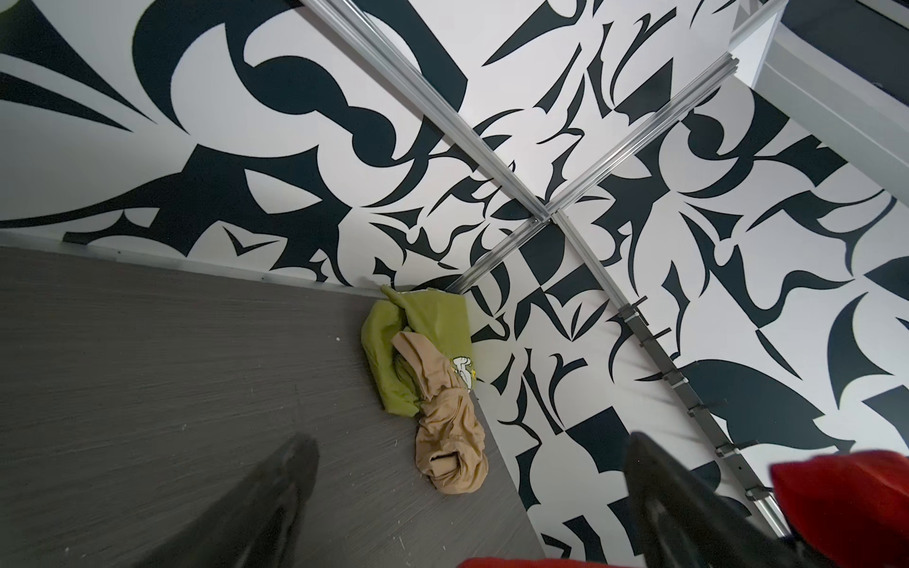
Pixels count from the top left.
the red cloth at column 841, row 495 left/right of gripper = right
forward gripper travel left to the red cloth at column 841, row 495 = 1.5 cm
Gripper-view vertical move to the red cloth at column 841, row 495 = down
